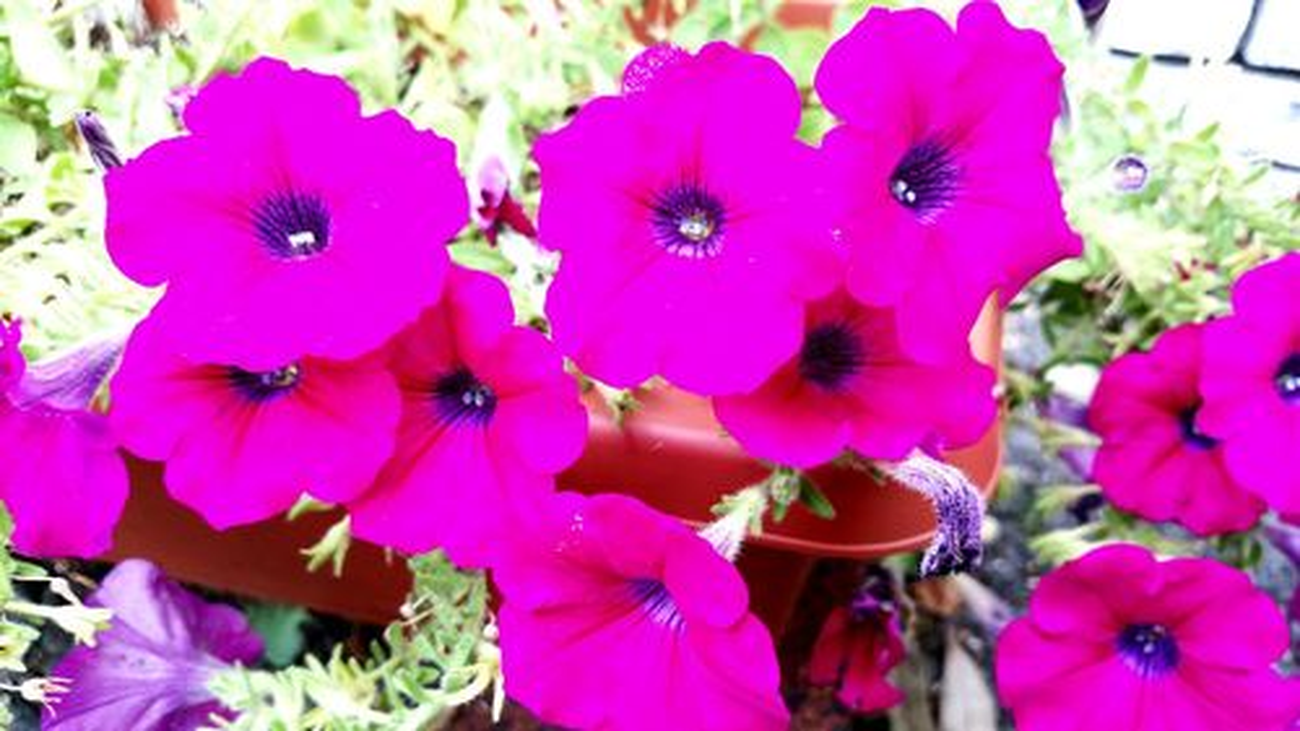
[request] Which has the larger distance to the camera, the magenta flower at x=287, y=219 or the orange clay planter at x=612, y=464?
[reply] The orange clay planter is the farther one.
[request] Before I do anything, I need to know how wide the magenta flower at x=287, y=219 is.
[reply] roughly 0.074m
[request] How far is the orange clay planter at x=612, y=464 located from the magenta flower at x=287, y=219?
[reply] My estimate is 0.111m.
